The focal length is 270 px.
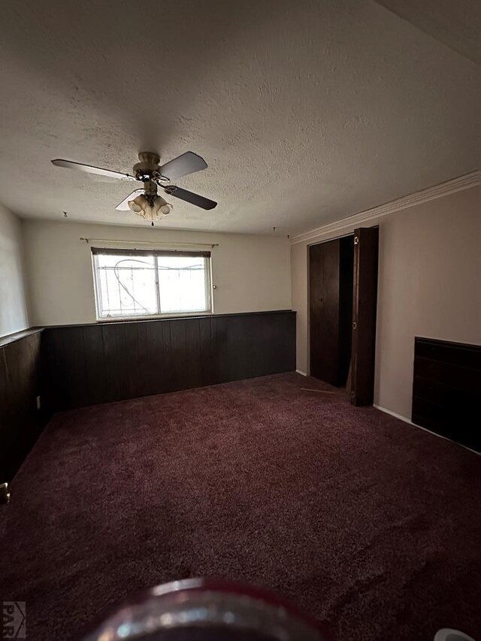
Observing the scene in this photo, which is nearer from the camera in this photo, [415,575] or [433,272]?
[415,575]

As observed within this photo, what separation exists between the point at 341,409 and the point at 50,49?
11.4ft

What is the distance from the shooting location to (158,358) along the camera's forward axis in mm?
3709

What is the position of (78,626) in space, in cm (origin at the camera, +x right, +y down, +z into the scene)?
(-66, 126, 110)

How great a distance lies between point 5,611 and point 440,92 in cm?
302

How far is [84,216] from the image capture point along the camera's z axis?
3039mm

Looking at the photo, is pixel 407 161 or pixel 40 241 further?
pixel 40 241

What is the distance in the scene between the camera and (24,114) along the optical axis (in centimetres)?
132

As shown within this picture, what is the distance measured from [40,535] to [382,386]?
320 centimetres

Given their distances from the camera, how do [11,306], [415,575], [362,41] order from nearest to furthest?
1. [362,41]
2. [415,575]
3. [11,306]

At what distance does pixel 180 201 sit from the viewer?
103 inches

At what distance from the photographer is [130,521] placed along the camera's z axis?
1.63 m

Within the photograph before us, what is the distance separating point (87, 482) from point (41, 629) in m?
0.97

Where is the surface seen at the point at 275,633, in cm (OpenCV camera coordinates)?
(4, 39, 34)

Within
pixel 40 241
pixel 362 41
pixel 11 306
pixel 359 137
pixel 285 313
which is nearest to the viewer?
pixel 362 41

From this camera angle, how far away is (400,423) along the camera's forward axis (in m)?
2.76

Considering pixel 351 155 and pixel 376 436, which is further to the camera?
pixel 376 436

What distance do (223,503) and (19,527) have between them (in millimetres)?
1212

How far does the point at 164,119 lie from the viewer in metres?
1.39

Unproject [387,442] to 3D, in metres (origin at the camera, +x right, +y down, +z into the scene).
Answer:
(1.31, 1.10, 2.40)

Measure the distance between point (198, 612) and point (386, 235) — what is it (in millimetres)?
3293

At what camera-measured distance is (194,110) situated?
134cm

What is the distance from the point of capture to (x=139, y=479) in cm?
202
